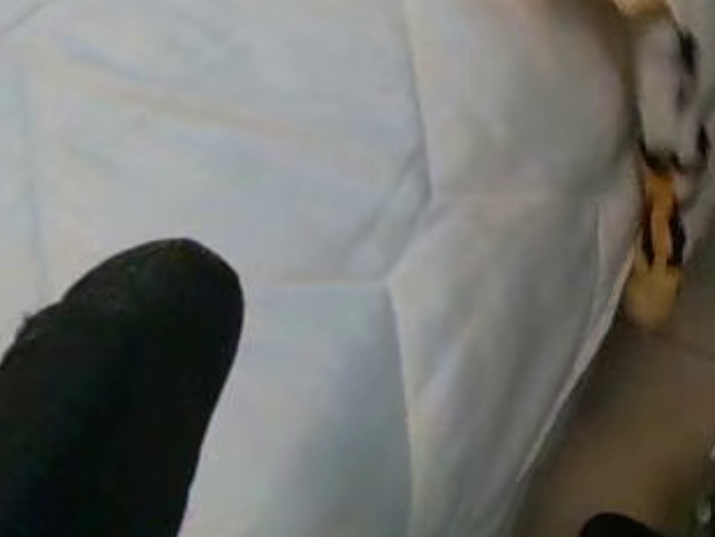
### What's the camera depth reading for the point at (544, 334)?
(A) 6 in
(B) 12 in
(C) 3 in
(B)

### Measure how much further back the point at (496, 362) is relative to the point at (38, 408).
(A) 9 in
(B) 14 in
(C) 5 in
(A)

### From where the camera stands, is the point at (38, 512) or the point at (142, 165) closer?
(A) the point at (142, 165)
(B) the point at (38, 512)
(B)

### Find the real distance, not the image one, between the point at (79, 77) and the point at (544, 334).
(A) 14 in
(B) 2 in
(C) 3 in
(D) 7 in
(D)

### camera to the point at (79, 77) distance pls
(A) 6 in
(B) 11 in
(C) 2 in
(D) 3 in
(B)

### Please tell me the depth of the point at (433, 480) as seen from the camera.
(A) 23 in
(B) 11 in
(B)

